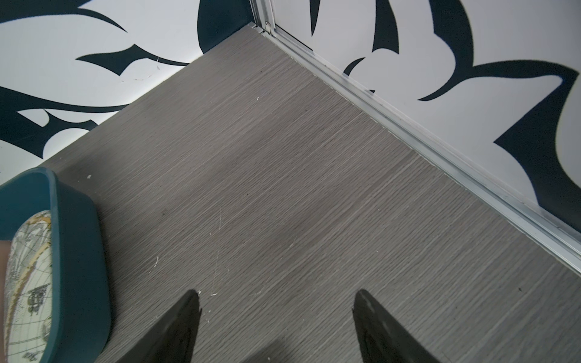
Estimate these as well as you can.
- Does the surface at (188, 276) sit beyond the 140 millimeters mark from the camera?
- yes
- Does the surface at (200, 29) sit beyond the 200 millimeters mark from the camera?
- yes
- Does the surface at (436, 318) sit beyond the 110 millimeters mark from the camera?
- yes
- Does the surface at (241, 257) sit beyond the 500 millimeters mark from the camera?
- no
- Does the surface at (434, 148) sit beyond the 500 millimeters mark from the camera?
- no
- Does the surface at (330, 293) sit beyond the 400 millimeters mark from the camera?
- no
